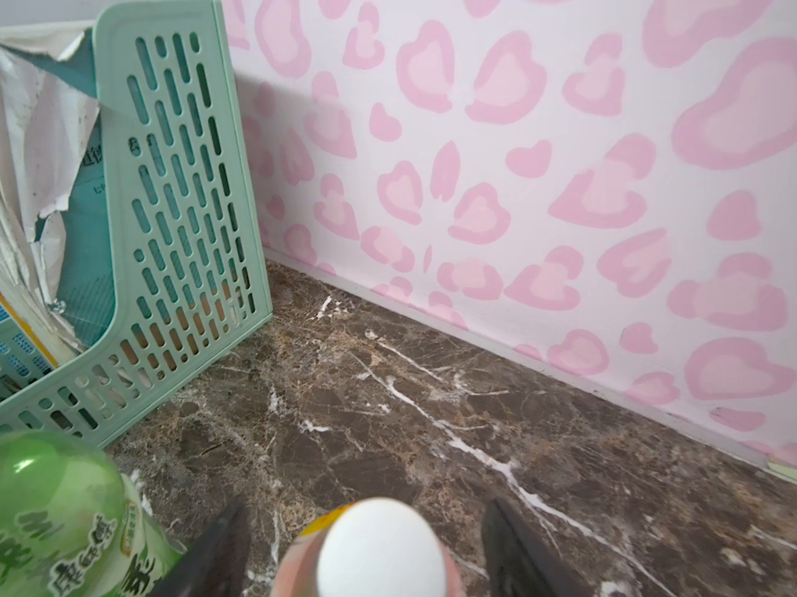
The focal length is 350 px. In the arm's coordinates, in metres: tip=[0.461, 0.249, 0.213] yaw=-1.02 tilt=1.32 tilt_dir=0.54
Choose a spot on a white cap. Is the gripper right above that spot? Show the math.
White cap: at (380, 564)
Where the gripper would land: (367, 519)
Offset right in the picture ≈ 0.003 m
Offset up in the picture ≈ -0.012 m
Picture right, in the arm's axes = (cos(yaw), sin(yaw)) = (cos(-1.02), sin(-1.02)) = (0.523, -0.852)
Picture up, in the arm's axes = (-sin(yaw), cos(yaw)) = (0.852, 0.523)
Move = offset right · picture right + offset up · picture up = 0.003 · (0.523, -0.852) + (-0.012) · (0.852, 0.523) = (-0.009, -0.009) m
New position = tip + move = (0.461, 0.249) + (-0.009, -0.009) = (0.452, 0.240) m
Distance to move = √((-0.009)² + (-0.009)²) = 0.013 m
Lined up (within 0.02 m)? 0.013 < 0.02, so yes
